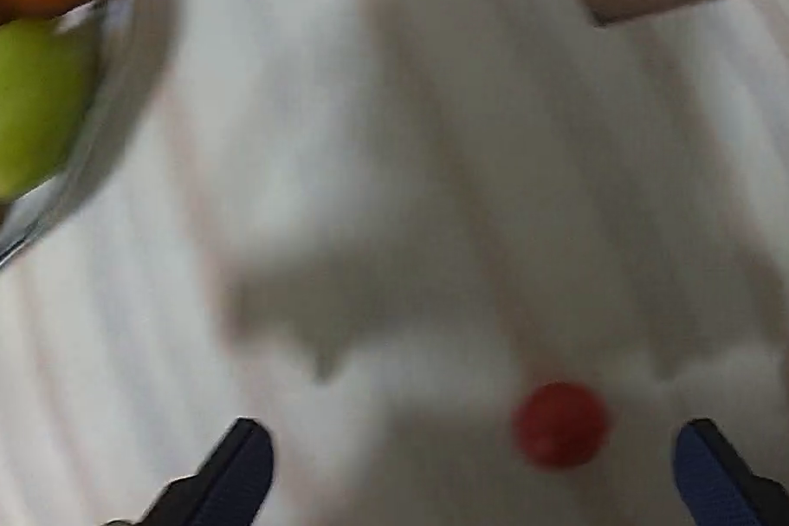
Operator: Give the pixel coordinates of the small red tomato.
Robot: (559,424)
